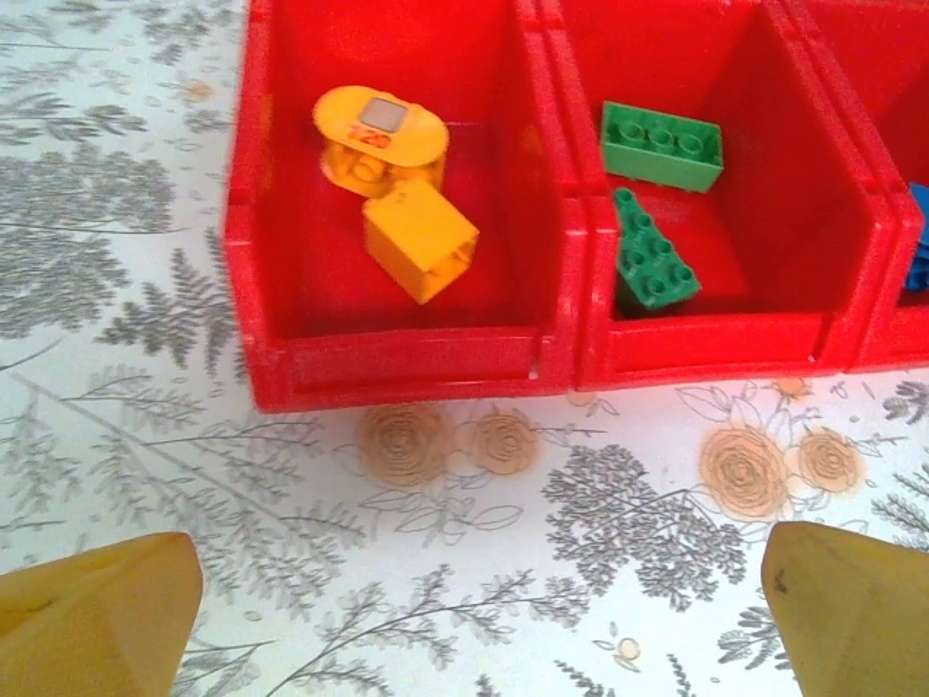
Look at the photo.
Query: If a finger tracing straight across the picture must touch the yellow brick seen at 417,235 before the green brick seen at 649,145, does it start from the left or right?
Result: left
Query: Which half of the photo, left or right, would you crop off to get rid of the green brick seen at 649,145?
Result: right
